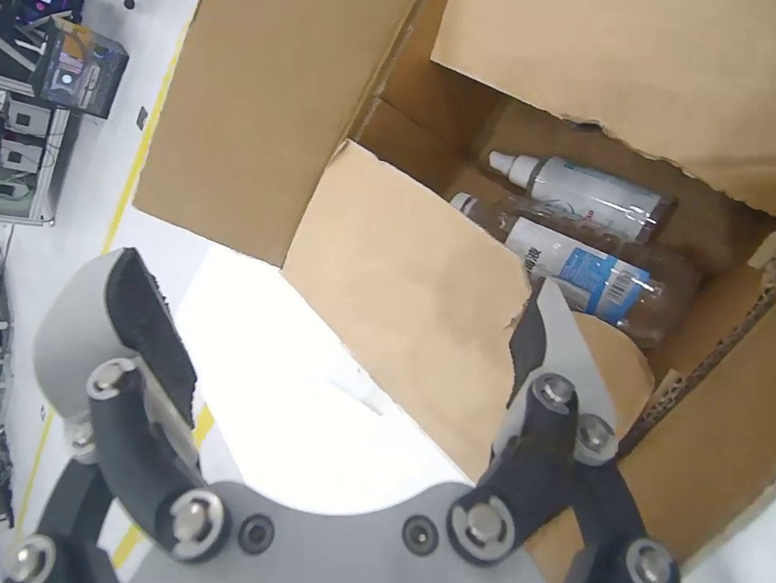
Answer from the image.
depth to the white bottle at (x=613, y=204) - 274 mm
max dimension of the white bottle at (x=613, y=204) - 143 mm
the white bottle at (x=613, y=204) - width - 39 mm
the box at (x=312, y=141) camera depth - 271 mm
